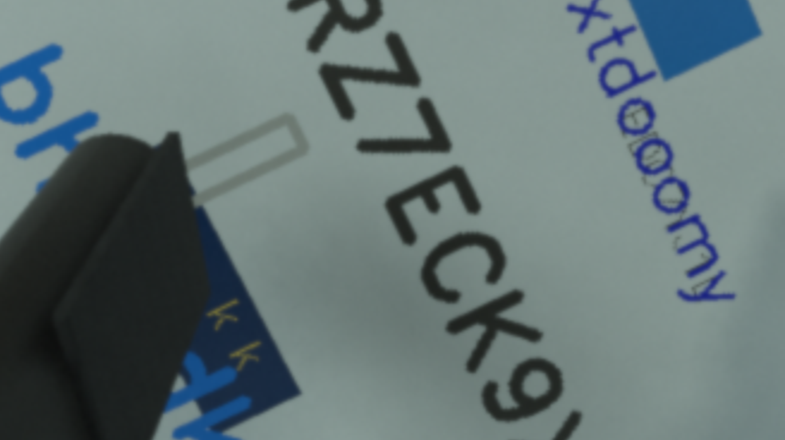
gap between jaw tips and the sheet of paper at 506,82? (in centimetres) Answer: It measures 2.2cm.
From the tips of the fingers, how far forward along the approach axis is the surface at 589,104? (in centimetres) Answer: Close to 2.1cm.
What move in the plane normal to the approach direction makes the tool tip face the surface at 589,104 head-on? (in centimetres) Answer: 0.5cm to the right and 0.0cm up should do it.
